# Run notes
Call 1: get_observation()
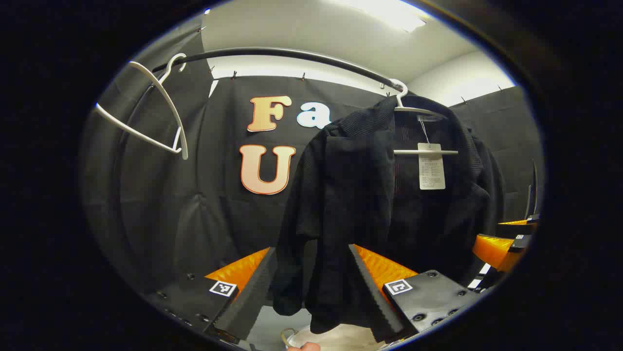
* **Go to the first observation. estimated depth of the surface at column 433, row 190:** 0.19m.
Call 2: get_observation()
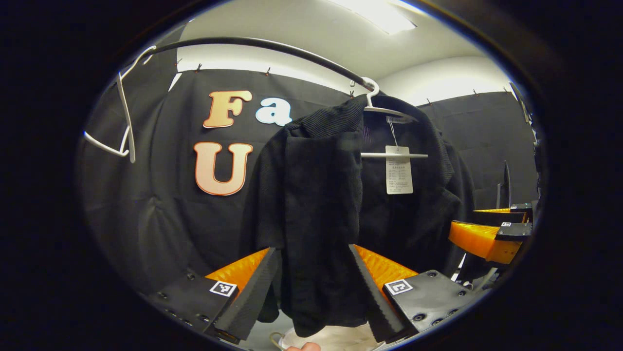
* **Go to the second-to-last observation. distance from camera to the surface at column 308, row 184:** 0.23m.
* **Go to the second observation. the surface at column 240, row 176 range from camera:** 0.65m.
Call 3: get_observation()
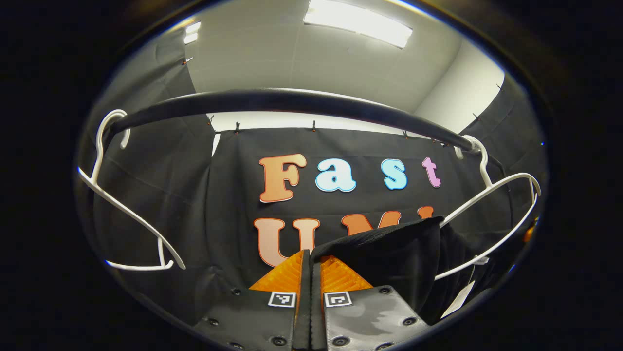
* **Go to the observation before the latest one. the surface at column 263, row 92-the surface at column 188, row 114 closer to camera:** The surface at column 188, row 114.
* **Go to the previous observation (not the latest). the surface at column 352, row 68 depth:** 1.57m.
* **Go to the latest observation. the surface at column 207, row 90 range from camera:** 1.25m.
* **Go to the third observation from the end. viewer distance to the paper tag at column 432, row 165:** 0.19m.
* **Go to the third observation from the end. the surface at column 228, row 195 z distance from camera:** 0.73m.
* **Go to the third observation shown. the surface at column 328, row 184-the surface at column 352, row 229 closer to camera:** The surface at column 352, row 229.
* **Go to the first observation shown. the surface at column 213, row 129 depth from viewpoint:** 0.69m.
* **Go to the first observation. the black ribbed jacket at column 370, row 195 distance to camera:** 0.19m.
